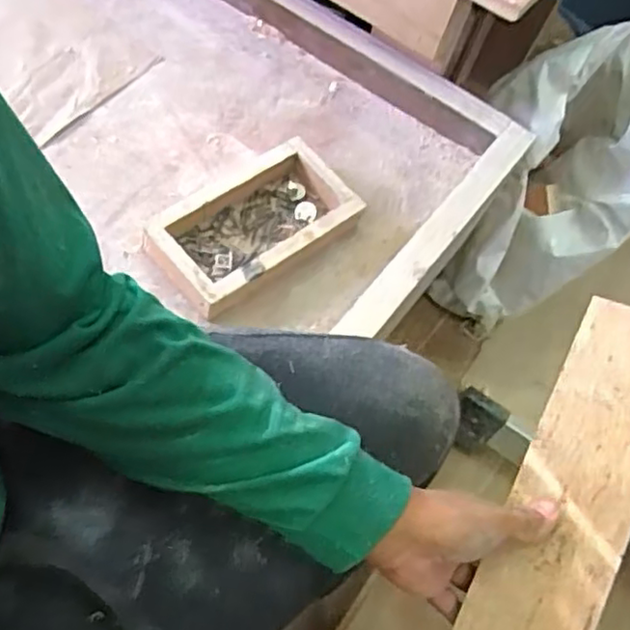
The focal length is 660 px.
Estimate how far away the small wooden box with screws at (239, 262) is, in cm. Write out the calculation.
Edge pixels: (169, 281), (333, 170)
Physical span ≈ 21.5 cm
Span in pixels = √((333 - 169)² + (281 - 170)²) = 198 px
Depth = focal length · physical span / span in pixels = 660 · 21.5 / 198 = 71.7 cm
